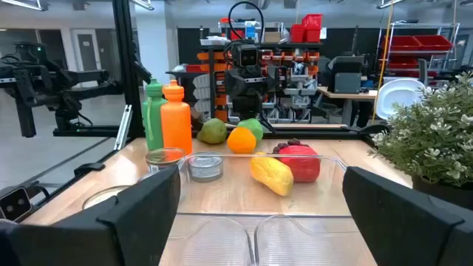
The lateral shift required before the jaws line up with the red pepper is 12.2 cm right.
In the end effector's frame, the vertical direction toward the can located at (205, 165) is down.
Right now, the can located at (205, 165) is 39.8 cm from the gripper tips.
